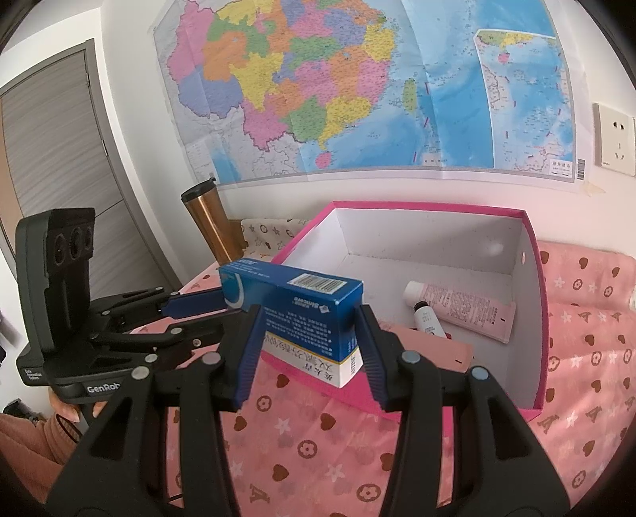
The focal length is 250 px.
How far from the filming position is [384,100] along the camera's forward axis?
0.28 m

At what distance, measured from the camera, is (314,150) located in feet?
1.30

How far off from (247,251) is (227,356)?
0.52m

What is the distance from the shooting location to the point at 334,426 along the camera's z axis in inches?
7.84

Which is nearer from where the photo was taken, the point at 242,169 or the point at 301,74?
the point at 301,74

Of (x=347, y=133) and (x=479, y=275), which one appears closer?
(x=479, y=275)

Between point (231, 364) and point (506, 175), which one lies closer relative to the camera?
point (231, 364)

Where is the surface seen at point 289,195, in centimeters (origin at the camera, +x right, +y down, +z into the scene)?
(-3.8, -11.3, 49.5)

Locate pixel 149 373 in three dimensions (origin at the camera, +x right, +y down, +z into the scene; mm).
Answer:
(-54, 42, 62)

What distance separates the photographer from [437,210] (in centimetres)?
28.6

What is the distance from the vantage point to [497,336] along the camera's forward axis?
0.20 metres

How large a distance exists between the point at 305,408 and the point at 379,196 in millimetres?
321

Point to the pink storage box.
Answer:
(533, 318)

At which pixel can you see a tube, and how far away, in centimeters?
(460, 308), 23.4 centimeters

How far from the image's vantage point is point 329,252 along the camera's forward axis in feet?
1.27

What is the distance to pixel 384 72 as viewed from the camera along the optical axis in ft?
0.83

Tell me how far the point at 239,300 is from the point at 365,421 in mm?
173

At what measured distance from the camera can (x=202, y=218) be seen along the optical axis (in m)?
0.49

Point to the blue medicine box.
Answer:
(296, 308)

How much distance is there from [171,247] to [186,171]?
30.60 inches
